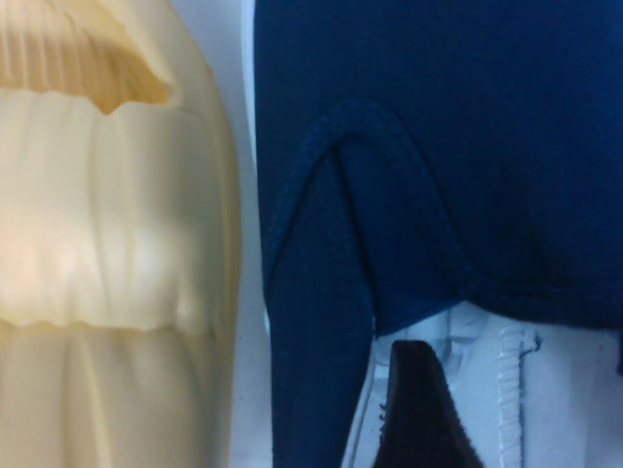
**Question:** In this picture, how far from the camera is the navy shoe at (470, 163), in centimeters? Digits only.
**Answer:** 9.2

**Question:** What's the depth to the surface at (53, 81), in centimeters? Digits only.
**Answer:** 13.4

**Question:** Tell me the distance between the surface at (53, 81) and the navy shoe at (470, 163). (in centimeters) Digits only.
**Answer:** 9.6

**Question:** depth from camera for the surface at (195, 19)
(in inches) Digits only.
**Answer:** 6.2

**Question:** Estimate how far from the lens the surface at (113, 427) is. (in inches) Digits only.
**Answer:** 4.4

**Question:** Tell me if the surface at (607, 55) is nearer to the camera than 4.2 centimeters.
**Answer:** nope

